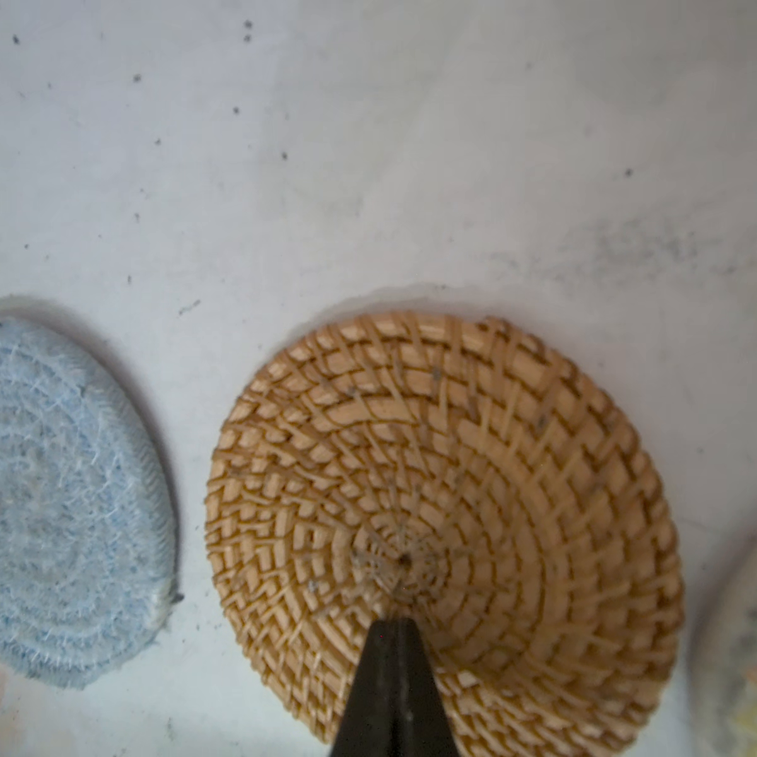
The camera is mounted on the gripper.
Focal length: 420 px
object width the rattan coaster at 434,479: 4.1 inches
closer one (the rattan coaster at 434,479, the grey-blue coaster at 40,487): the rattan coaster
